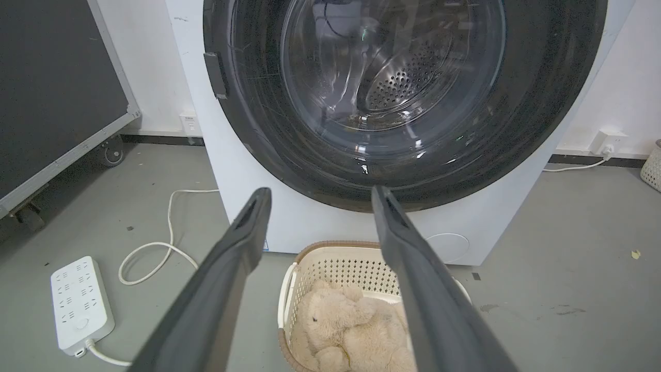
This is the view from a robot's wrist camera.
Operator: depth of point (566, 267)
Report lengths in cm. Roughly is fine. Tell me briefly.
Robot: About 65 centimetres.
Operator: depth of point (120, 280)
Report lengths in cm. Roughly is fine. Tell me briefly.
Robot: About 62 centimetres.
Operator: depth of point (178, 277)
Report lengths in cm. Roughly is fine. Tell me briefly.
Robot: About 62 centimetres.
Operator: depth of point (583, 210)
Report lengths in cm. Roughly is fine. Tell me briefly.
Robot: About 81 centimetres.
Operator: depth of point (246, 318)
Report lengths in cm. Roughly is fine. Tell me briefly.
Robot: About 54 centimetres.
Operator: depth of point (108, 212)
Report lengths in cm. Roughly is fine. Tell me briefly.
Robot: About 81 centimetres.
